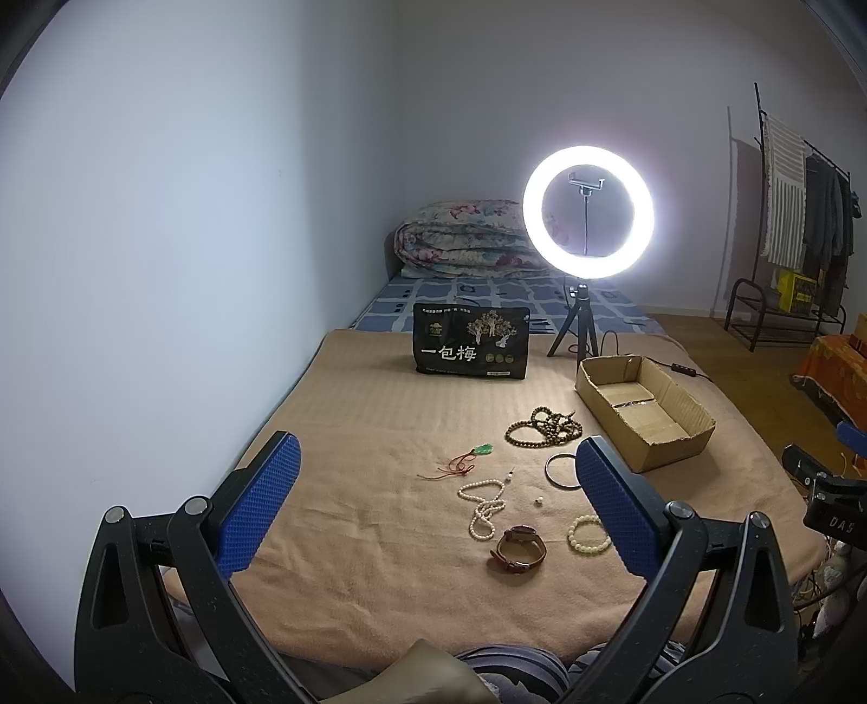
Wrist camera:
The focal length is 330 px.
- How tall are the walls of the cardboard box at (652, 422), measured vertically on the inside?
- 5.9 centimeters
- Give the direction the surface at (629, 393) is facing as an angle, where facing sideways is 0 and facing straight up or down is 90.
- 89°
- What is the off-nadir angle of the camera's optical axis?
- 63°
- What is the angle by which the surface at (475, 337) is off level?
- 77°
